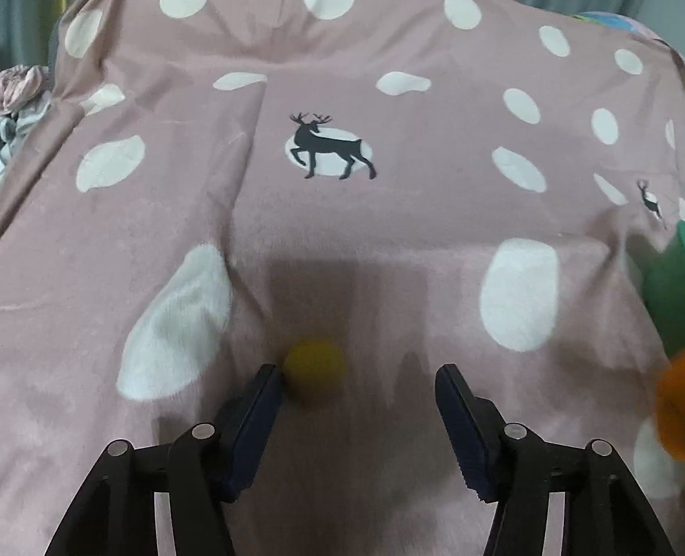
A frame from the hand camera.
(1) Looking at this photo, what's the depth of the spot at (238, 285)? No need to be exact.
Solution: Depth: 5 inches.
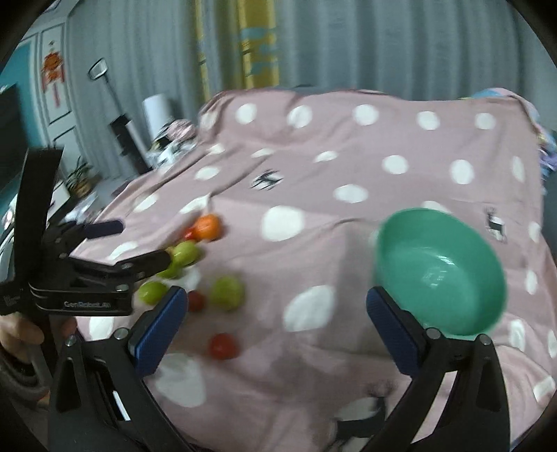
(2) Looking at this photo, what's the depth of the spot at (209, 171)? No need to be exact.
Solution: Depth: 22 inches.
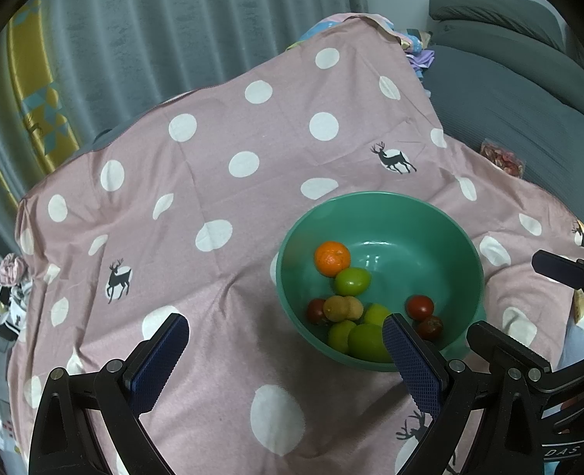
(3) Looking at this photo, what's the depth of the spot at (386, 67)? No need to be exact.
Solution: Depth: 17 inches.
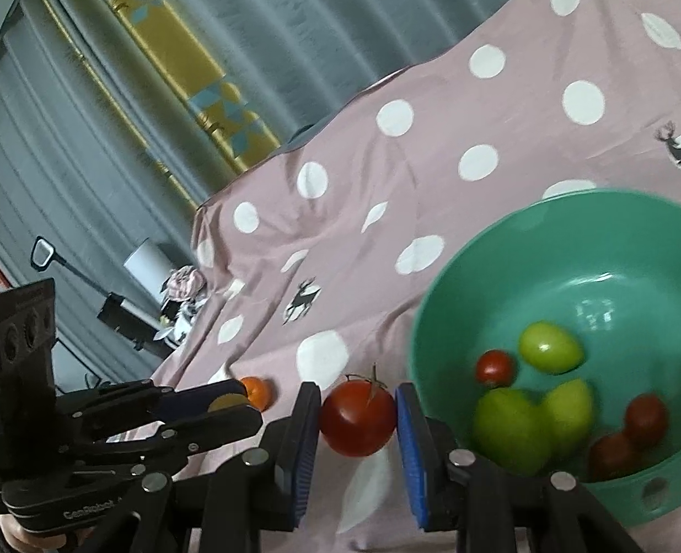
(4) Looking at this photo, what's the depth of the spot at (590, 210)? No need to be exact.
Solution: Depth: 8 inches.
